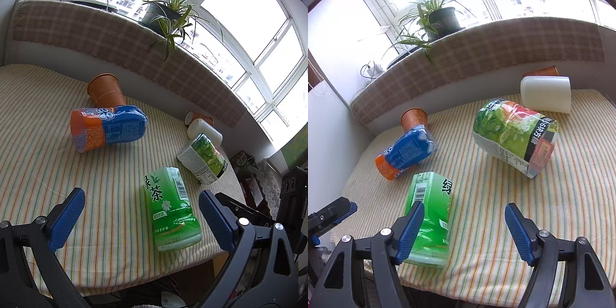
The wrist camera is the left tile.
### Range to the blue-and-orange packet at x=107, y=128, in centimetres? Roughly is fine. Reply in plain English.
Roughly 19 cm.

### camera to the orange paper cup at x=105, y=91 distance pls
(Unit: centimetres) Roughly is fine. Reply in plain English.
That's 25 cm.

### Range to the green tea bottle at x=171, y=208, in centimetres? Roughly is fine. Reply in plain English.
18 cm or so.

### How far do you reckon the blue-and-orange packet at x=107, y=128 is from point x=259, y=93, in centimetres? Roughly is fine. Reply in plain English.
That's roughly 202 cm.

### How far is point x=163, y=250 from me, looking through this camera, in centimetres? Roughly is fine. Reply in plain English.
Estimated at 16 cm.

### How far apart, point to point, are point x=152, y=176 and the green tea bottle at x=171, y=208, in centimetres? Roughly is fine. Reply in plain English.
Around 6 cm, point to point.

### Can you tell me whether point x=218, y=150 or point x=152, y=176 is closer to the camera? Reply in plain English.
Going with point x=152, y=176.

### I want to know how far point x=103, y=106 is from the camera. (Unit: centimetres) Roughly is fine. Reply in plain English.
I'd say 25 cm.

